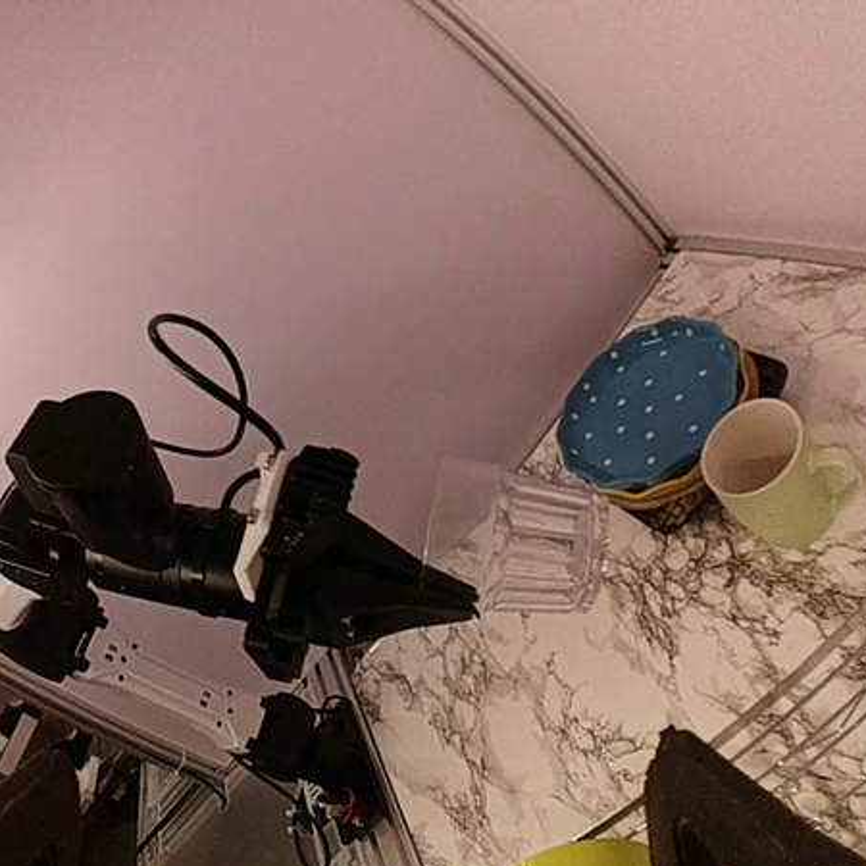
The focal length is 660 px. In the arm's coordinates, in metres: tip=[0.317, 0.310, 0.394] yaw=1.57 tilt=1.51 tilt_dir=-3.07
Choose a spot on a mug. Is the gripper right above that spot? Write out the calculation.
Mug: at (784, 485)
Going straight down, the gripper lands: below the picture
Error right in the picture ~ 0.096 m
Error up in the picture ~ 0.251 m
Picture right, in the arm's axes = (cos(yaw), sin(yaw)) = (cos(1.57), sin(1.57)) = (0.001, 1.000)
Picture up, in the arm's axes = (-sin(yaw), cos(yaw)) = (-1.000, 0.001)
Move = error right * picture right + error up * picture up = 0.096 * (0.001, 1.000) + 0.251 * (-1.000, 0.001) = (-0.251, 0.096) m
Target = tip + move = (0.317, 0.310) + (-0.251, 0.096) = (0.066, 0.406) m
Length of the move = sqrt((-0.251)**2 + 0.096**2) = 0.269 m
Lined up (within 0.02 m)? 0.269 >= 0.02, so no
